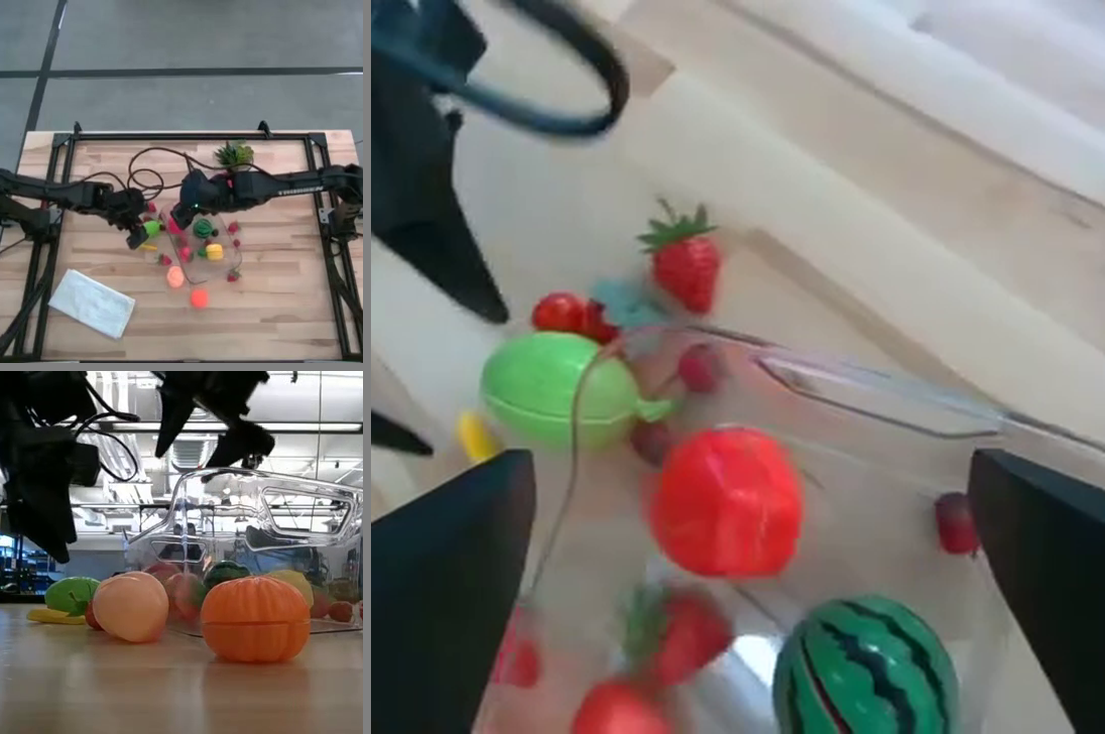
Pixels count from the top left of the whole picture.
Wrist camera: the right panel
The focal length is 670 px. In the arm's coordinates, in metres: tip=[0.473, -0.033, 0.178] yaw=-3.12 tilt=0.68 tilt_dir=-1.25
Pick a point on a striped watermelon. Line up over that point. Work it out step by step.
Striped watermelon: at (861, 657)
Going straight down, the gripper lands at: (835, 531)
Offset right in the image ≈ 0.009 m
Offset up in the image ≈ -0.042 m
Image right, in the arm's axes = (cos(yaw), sin(yaw)) = (cos(-3.12), sin(-3.12)) = (-1.000, -0.022)
Image up, in the arm's axes = (-sin(yaw), cos(yaw)) = (0.022, -1.000)
Move = offset right × image right + offset up × image up = 0.009 × (-1.000, -0.022) + (-0.042) × (0.022, -1.000) = (-0.010, 0.042) m
New position = tip + move = (0.473, -0.033) + (-0.010, 0.042) = (0.463, 0.009) m
Distance to move = √((-0.010)² + 0.042²) = 0.043 m
Lined up before the move (within 0.02 m)? 0.043 ≥ 0.02, so no
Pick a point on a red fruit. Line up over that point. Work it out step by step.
Red fruit: at (722, 500)
Going straight down, the gripper lands at: (835, 531)
Offset right in the image ≈ -0.036 m
Offset up in the image ≈ 0.008 m
Image right, in the arm's axes = (cos(yaw), sin(yaw)) = (cos(-3.12), sin(-3.12)) = (-1.000, -0.022)
Image up, in the arm's axes = (-sin(yaw), cos(yaw)) = (0.022, -1.000)
Move = offset right × image right + offset up × image up = -0.036 × (-1.000, -0.022) + 0.008 × (0.022, -1.000) = (0.036, -0.007) m
New position = tip + move = (0.473, -0.033) + (0.036, -0.007) = (0.509, -0.040) m
Distance to move = √(0.036² + (-0.007)²) = 0.037 m
Lined up before the move (within 0.02 m)? 0.037 ≥ 0.02, so no
